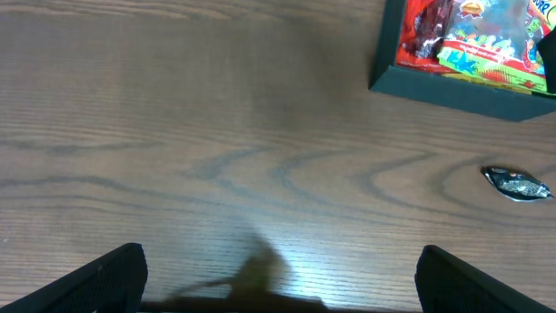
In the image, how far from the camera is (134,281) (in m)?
0.090

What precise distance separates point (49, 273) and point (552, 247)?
0.644 metres

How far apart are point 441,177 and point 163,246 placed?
0.371 metres

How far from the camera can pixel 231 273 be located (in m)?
0.373

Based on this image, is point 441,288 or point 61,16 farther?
point 61,16

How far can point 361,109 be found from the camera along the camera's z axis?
396mm

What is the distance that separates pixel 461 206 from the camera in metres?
0.380

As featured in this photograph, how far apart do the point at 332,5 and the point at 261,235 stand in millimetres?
330

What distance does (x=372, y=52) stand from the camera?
405 mm

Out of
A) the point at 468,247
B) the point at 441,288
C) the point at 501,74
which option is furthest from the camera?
the point at 468,247

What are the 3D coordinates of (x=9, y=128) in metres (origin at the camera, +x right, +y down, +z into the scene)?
(-0.365, -0.038, 0.397)

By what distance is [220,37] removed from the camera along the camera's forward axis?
0.410m

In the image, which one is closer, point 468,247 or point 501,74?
point 501,74

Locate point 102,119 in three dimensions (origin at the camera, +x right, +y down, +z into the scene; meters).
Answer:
(-0.239, -0.050, 0.398)

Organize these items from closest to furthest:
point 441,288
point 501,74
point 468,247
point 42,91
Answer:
point 441,288 → point 501,74 → point 468,247 → point 42,91

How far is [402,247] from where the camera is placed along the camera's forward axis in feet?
1.229

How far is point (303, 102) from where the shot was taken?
398 millimetres

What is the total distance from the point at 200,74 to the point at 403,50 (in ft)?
0.871

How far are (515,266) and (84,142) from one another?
0.584 m

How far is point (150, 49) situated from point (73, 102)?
127 millimetres

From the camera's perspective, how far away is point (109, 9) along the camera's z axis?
0.417 meters

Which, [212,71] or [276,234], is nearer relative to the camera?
[276,234]

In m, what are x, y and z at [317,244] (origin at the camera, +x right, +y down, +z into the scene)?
(0.050, 0.112, 0.376)
